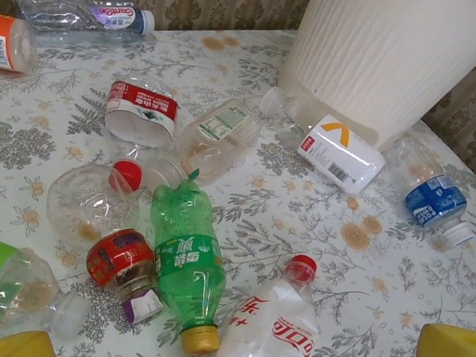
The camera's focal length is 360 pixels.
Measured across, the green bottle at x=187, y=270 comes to 5.6 centimeters.
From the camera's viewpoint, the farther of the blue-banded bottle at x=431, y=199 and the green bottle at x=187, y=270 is the blue-banded bottle.
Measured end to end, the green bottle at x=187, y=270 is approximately 15.4 centimeters.
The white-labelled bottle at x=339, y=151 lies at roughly 46.3 centimeters from the camera.
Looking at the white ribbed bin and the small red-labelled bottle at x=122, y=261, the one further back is the white ribbed bin.
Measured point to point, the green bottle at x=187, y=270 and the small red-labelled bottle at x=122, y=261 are 5.4 centimeters apart.
